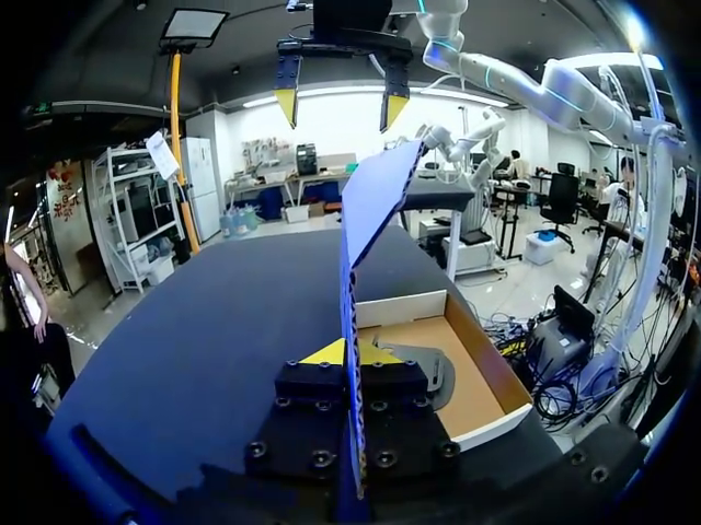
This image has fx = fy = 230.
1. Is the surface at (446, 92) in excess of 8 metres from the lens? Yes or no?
No.
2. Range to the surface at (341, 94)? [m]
3.97 metres.
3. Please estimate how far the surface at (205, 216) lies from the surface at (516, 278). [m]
4.65 metres.
